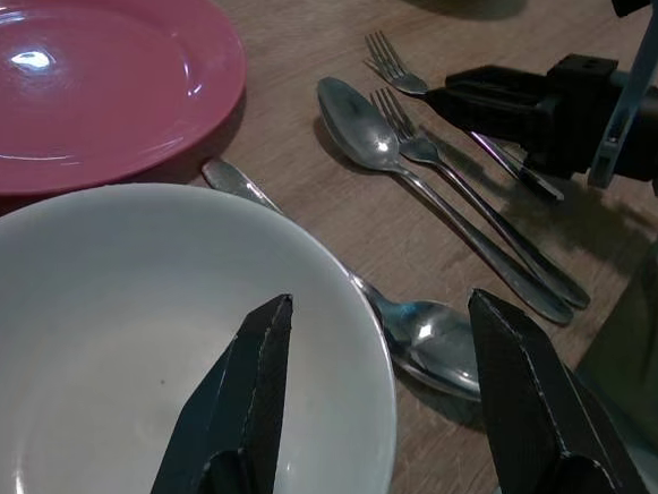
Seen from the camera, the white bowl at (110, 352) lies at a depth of 17.9 cm.
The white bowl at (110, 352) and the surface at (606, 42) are 46.4 cm apart.
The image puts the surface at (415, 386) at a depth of 20.2 cm.
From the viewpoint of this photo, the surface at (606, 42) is 40.9 cm away.
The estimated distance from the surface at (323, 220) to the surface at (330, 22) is 19.1 cm.
